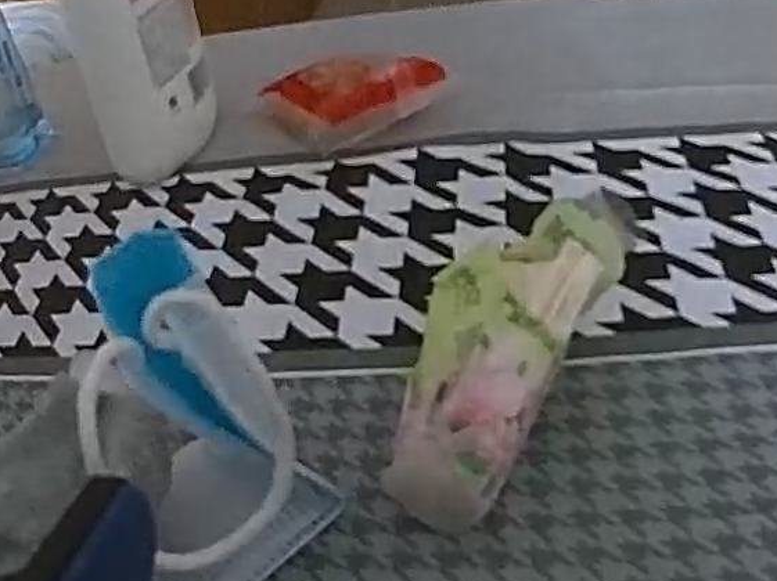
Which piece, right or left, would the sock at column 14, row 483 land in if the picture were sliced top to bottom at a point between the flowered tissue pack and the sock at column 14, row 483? left
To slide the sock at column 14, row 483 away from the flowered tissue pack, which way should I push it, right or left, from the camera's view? left
